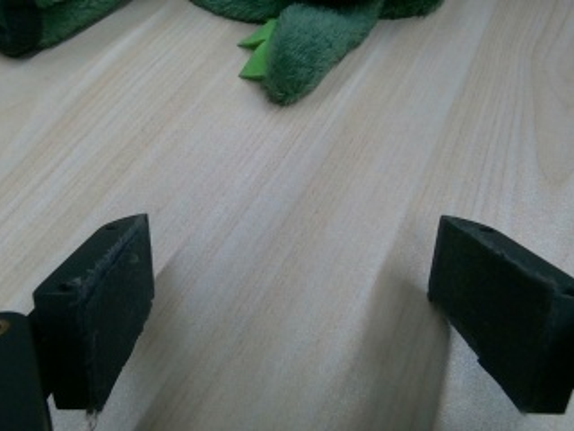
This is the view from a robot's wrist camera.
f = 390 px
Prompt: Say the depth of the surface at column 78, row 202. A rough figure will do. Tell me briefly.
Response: 4 in.

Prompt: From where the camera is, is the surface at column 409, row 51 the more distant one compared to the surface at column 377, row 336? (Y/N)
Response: Y

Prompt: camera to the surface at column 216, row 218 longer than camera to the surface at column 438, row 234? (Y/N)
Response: Y

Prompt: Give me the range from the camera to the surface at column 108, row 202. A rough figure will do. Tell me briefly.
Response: Roughly 5 in.

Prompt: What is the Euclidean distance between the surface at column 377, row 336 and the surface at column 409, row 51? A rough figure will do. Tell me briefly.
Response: The distance is about 4 in.

